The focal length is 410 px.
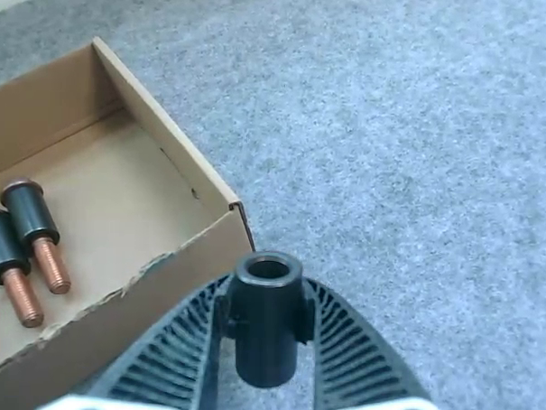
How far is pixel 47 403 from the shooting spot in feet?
0.575

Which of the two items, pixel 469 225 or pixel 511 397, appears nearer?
pixel 511 397

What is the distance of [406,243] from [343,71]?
0.135 m

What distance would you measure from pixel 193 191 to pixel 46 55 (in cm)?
19.5

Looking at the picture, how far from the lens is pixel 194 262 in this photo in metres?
0.167

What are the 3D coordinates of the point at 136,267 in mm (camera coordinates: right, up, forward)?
(-69, -32, 210)

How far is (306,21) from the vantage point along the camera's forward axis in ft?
1.028

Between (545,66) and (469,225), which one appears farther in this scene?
(545,66)

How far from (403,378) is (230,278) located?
5.7 centimetres

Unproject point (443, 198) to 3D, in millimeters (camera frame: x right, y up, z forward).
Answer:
(90, 4, 212)

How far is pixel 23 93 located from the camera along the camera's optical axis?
0.235m

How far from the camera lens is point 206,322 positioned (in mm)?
103

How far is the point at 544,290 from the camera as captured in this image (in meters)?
0.180

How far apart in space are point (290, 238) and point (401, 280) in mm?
58

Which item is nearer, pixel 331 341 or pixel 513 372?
pixel 331 341

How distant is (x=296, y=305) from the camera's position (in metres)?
0.116

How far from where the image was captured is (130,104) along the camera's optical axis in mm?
251

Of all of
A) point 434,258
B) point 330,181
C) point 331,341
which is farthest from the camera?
point 330,181

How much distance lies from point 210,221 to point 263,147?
0.188ft

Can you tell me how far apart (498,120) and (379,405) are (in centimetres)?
21.7

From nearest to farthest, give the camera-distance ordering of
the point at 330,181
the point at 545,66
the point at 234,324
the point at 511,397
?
the point at 234,324, the point at 511,397, the point at 330,181, the point at 545,66

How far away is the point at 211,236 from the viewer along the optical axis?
16.2 cm

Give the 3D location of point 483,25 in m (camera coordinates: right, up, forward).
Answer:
(0.151, 0.129, 0.289)
